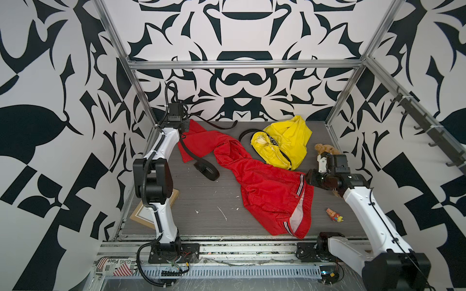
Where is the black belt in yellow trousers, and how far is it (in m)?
(242, 134), 1.132 m
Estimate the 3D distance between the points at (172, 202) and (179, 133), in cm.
37.7
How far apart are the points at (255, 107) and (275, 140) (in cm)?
25.6
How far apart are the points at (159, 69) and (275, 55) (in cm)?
60.4
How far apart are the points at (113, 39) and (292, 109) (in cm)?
102.8
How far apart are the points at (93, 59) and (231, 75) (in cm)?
61.2
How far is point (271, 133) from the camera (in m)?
1.071
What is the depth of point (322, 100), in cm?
114.3
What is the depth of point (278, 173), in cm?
93.3
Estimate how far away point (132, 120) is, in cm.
101.7
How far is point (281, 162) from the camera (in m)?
1.019
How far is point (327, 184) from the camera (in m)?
0.667
